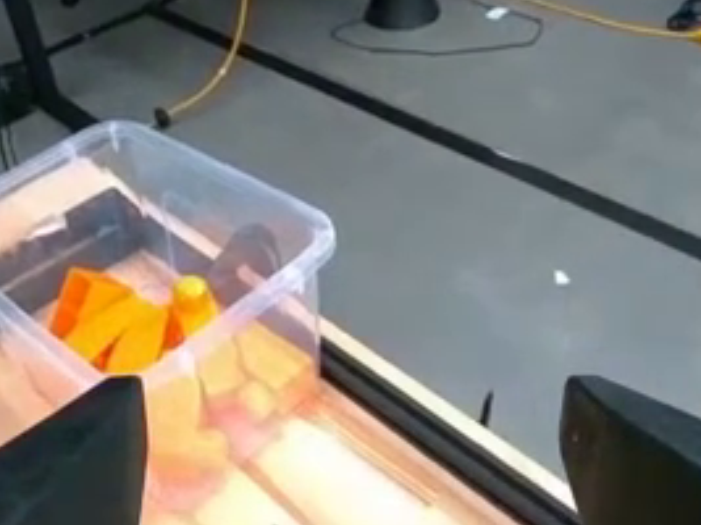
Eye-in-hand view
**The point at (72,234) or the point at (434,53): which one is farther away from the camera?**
the point at (434,53)

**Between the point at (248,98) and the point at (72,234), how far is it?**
approximately 2.19 metres

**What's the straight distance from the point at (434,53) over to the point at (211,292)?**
approximately 2.43 metres

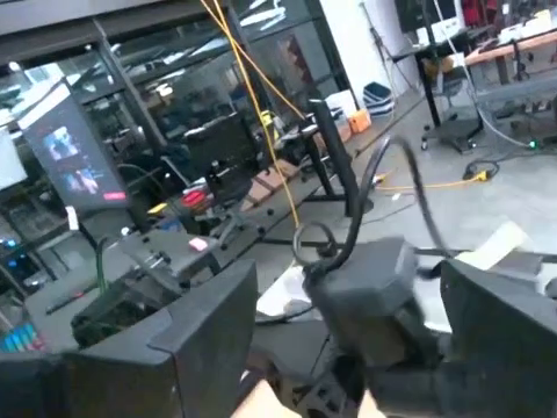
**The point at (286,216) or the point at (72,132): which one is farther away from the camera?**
the point at (286,216)

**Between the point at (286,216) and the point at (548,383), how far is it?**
approximately 3.85 metres

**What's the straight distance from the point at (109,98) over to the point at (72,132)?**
approximately 3.29 metres

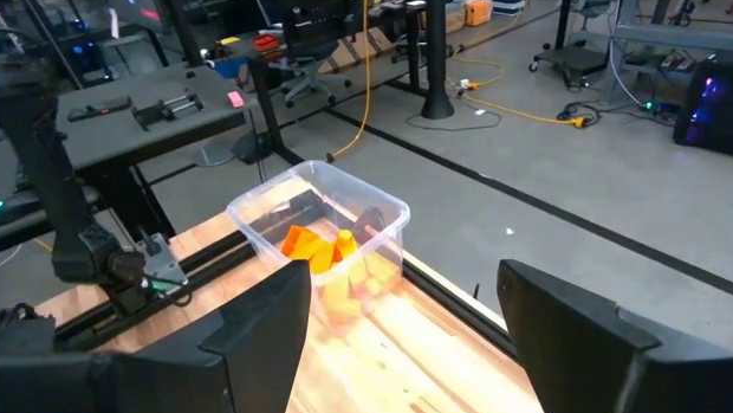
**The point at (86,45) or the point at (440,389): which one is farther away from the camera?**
the point at (86,45)

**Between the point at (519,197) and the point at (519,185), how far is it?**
approximately 0.12 metres

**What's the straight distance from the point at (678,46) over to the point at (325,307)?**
approximately 3.15 metres

